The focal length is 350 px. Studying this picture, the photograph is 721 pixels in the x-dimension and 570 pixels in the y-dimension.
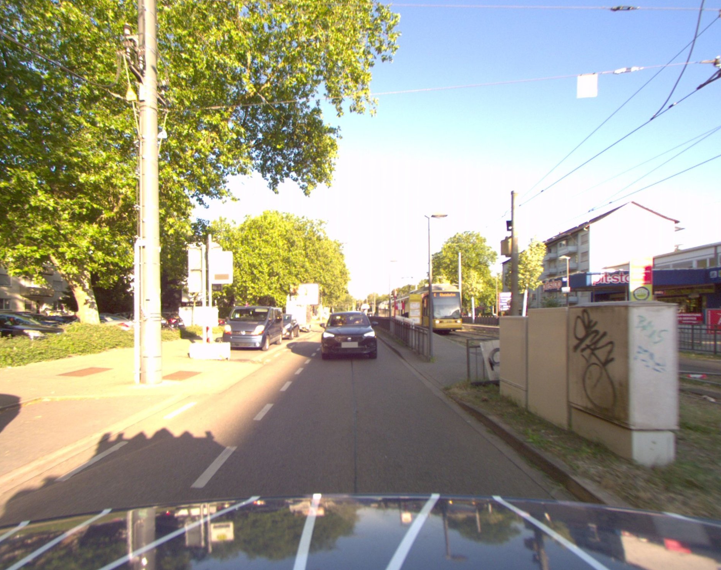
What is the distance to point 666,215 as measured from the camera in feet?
196

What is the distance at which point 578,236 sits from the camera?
64158 mm

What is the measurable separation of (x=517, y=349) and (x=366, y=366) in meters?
6.22

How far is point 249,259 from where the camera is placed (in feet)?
126

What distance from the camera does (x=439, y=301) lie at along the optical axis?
2381 centimetres

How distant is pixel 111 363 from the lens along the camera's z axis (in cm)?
957

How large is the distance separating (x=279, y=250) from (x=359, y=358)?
102 ft

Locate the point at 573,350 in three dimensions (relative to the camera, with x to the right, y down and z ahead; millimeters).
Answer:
(2182, 704, 3912)

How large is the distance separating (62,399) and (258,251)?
1345 inches

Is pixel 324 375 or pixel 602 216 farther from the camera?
pixel 602 216

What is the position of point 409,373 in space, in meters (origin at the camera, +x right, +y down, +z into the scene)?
(1.25, 2.40, 9.47)

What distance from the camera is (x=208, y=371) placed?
31.0 ft

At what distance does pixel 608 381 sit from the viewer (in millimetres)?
3427

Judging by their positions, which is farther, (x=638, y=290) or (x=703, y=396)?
(x=638, y=290)

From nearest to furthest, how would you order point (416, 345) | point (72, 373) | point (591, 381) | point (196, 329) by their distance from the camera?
point (591, 381)
point (72, 373)
point (416, 345)
point (196, 329)

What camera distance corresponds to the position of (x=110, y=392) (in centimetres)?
647

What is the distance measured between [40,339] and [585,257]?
2736 inches

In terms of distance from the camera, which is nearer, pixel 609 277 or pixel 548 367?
pixel 548 367

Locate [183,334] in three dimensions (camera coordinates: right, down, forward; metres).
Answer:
(-10.15, 2.77, 18.66)

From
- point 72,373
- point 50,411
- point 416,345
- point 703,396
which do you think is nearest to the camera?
point 50,411

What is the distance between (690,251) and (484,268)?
2793cm

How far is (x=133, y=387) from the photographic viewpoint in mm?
6653

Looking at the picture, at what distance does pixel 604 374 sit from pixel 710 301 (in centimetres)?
5163
